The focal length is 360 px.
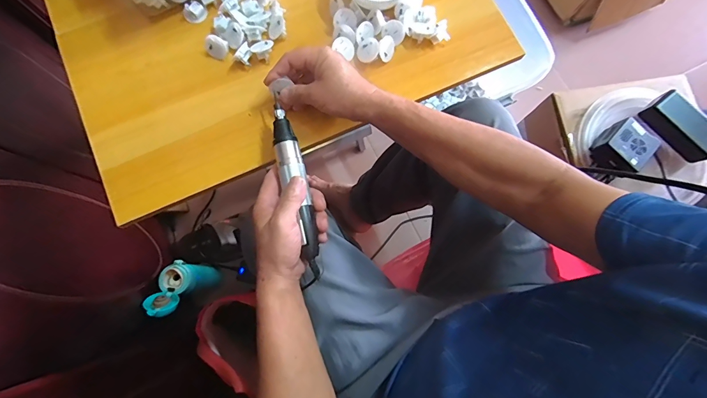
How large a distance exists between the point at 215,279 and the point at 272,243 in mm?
539

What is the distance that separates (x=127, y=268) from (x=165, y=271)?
6.7cm

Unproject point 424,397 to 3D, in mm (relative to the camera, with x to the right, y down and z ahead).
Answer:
(72, 202, 367)

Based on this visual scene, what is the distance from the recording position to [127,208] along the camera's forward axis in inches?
17.91

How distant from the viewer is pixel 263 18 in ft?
1.637

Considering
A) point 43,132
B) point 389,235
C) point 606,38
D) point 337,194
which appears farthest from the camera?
point 606,38

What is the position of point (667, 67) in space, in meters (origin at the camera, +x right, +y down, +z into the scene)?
(0.984, -0.413, 1.130)

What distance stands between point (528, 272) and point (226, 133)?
0.449m

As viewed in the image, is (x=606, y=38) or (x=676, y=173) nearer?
(x=676, y=173)

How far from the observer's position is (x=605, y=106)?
0.687m

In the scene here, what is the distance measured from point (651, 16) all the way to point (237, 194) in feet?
4.079

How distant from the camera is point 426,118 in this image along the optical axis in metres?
0.412

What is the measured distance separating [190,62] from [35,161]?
12.44 inches

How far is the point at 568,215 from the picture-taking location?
34.0 centimetres

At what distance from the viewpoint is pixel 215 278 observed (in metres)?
0.852

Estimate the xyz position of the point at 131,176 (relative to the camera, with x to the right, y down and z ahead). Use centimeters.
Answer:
(-28.4, -2.9, 46.2)

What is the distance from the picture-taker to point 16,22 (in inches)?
25.51

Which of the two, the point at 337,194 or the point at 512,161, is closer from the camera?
the point at 512,161

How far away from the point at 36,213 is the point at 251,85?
0.373 metres

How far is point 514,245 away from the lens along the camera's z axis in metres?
0.493

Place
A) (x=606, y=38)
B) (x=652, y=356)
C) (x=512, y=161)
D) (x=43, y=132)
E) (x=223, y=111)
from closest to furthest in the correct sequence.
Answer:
(x=652, y=356) < (x=512, y=161) < (x=223, y=111) < (x=43, y=132) < (x=606, y=38)

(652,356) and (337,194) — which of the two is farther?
(337,194)

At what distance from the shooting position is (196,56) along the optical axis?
0.504 metres
